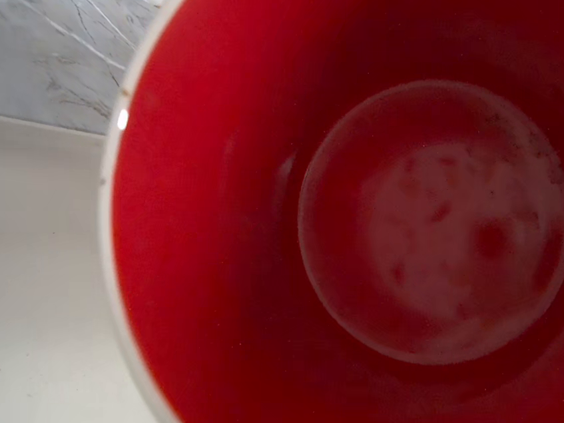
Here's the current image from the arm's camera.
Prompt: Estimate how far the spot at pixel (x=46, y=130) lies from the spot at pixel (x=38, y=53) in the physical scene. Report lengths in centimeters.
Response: Approximately 7.0 cm.

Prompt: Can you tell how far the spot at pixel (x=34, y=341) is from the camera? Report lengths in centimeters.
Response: 25.8 cm from the camera.

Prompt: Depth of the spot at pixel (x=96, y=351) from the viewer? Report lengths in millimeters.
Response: Somewhere near 280 mm.

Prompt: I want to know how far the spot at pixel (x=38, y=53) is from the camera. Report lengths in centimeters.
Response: It's 34.2 cm away.

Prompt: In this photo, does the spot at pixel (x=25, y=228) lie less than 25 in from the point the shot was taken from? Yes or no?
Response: Yes

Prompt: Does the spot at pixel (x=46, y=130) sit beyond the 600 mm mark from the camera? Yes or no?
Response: No

